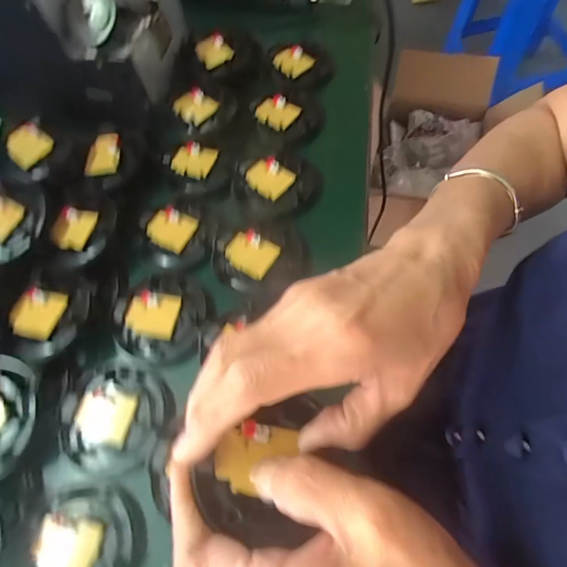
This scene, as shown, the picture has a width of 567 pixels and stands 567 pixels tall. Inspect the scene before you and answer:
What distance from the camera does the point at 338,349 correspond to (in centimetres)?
14.6

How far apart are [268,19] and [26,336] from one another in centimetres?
41.7

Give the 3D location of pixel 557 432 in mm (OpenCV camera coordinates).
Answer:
(118, 64, 166)

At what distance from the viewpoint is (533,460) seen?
6.74 inches

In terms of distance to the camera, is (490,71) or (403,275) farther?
(490,71)

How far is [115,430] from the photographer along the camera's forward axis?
0.835 ft

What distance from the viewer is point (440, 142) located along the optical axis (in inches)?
39.68

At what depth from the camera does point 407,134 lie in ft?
3.498

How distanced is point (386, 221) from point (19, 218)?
0.680 m

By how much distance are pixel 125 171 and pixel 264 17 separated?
26.7 centimetres

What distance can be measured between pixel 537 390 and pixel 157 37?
392 mm

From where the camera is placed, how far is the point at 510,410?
0.198 m

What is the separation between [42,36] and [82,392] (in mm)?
275

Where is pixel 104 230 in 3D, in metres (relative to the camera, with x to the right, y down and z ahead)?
(-0.143, -0.042, 0.308)

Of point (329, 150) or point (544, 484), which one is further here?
point (329, 150)

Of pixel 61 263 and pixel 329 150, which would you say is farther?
pixel 329 150

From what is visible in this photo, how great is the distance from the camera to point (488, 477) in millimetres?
200

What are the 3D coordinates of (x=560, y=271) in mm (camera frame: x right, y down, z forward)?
(138, -6, 192)

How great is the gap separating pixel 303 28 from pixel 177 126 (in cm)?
21.3

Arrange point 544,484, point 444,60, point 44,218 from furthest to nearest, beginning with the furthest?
point 444,60, point 44,218, point 544,484

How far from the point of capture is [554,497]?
159mm

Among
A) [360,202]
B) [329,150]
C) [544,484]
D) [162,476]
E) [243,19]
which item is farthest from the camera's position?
[360,202]

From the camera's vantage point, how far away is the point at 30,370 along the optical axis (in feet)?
0.860
